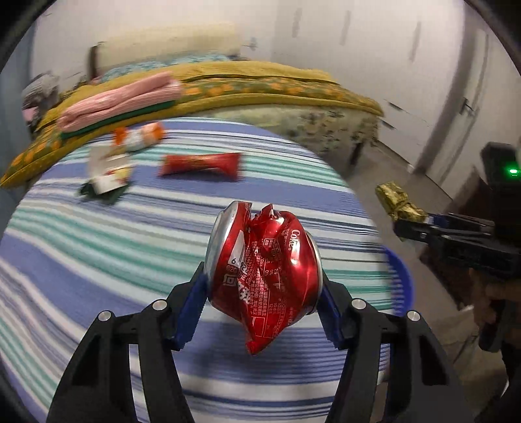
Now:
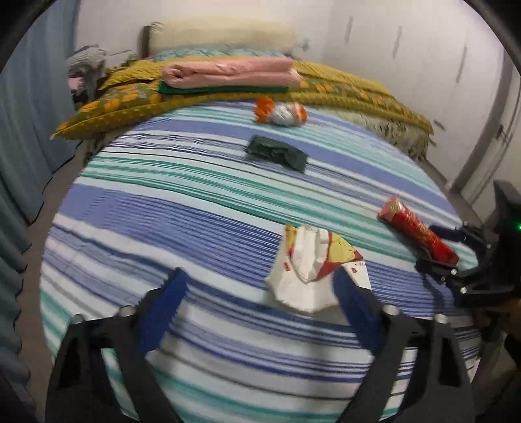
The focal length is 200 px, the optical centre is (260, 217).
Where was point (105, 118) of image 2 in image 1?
[26, 169]
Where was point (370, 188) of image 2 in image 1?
[182, 208]
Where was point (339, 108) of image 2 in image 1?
[242, 107]
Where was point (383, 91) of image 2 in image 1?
[320, 78]
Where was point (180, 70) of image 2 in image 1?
[68, 115]
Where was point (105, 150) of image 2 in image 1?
[21, 202]
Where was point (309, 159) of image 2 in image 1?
[133, 188]
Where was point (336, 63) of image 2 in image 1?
[286, 58]
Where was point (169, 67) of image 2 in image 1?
[61, 115]
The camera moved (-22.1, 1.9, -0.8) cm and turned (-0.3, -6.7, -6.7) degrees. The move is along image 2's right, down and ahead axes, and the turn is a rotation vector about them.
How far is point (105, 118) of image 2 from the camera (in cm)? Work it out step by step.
Match in image 1: (26, 169)
Lens distortion: too large to triangulate
Estimated depth ≈ 28.4 cm
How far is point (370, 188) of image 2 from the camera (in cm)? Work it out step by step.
Match in image 1: (182, 208)
Lens distortion: too large to triangulate
Estimated depth ≈ 24.9 cm
